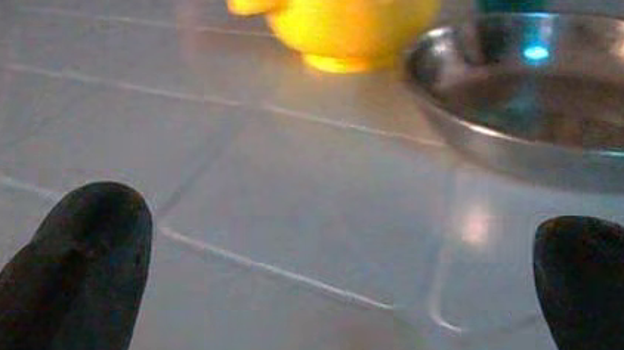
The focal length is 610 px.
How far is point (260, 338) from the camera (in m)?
0.18
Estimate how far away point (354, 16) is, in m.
0.31
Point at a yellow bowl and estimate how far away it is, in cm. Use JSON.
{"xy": [349, 6], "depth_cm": 30.8}
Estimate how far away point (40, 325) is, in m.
0.07
